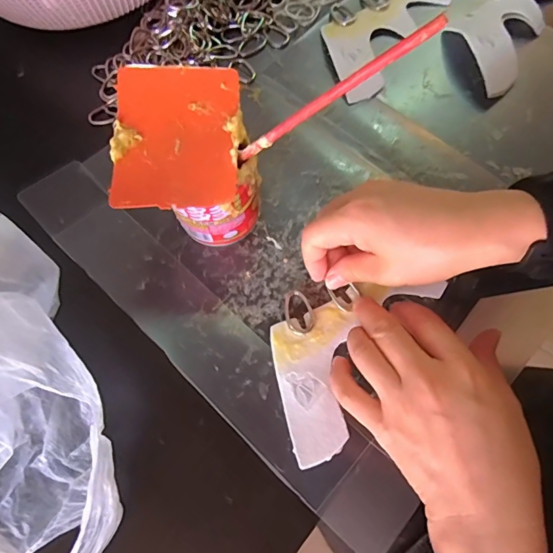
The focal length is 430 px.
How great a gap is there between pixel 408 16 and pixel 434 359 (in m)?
0.33

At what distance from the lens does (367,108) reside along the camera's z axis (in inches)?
14.31

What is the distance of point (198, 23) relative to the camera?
388 millimetres

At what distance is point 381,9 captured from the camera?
397 mm

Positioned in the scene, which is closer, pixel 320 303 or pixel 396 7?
pixel 320 303

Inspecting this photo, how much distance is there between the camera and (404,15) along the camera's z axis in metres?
0.39

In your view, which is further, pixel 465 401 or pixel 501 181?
pixel 501 181

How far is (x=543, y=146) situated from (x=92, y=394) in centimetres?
38.2

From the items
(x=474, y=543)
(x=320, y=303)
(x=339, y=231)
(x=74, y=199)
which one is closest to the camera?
(x=474, y=543)

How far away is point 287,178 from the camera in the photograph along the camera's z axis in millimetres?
347

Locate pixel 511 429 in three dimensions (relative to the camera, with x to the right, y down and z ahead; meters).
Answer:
(0.120, 0.078, 0.218)

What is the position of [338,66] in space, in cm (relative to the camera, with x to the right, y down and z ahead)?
(5.4, -18.4, 37.5)

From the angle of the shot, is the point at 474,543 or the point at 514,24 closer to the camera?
the point at 474,543

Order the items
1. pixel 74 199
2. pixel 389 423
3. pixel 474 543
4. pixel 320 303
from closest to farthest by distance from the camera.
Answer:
pixel 474 543, pixel 389 423, pixel 320 303, pixel 74 199

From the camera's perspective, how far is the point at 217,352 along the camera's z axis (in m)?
0.30

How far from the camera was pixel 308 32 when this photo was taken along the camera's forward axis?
1.311ft

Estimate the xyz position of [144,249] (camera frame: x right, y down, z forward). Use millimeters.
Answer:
(-102, -21, 331)

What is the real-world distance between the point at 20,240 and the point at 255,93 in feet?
0.74

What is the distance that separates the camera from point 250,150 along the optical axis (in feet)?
0.87

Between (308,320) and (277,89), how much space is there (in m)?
0.21

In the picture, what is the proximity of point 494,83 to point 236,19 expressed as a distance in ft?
0.78

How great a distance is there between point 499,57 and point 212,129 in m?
0.26

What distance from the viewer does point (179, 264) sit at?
0.33m
